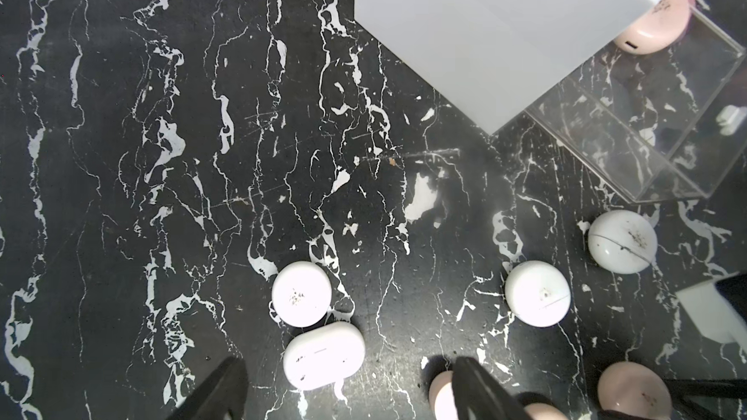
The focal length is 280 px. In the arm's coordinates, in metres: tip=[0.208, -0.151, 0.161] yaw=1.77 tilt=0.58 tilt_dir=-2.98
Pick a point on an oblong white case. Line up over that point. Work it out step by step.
Oblong white case: at (324, 354)
Where the gripper would land: (347, 295)
Offset right in the image ≈ -0.019 m
Offset up in the image ≈ -0.039 m
Image right, in the arm's axes = (cos(yaw), sin(yaw)) = (cos(1.77), sin(1.77)) = (-0.198, 0.980)
Image up, in the arm's axes = (-sin(yaw), cos(yaw)) = (-0.980, -0.198)
Move = offset right * image right + offset up * image up = -0.019 * (-0.198, 0.980) + (-0.039) * (-0.980, -0.198) = (0.042, -0.011) m
Target = tip + move = (0.208, -0.151) + (0.042, -0.011) = (0.250, -0.162) m
Length of the move = sqrt(0.042^2 + (-0.011)^2) = 0.043 m
Lined up already (within 0.02 m)? 0.043 >= 0.02, so no
